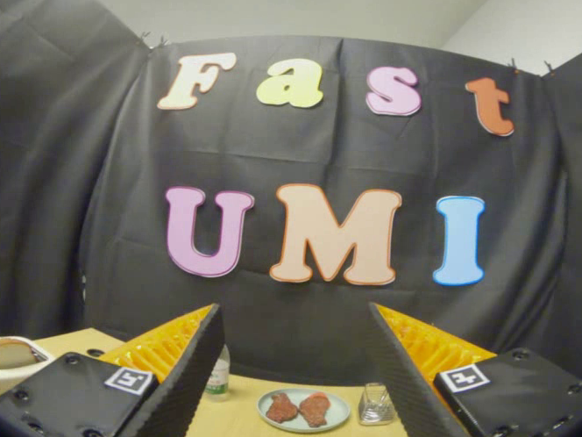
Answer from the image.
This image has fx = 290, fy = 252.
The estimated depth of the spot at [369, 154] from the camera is 32.5 inches.
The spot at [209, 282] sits 32.4 inches from the camera.
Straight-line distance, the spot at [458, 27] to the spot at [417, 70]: 67.2 inches.
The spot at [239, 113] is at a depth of 36.0 inches.
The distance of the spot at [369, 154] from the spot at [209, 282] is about 25.7 inches.
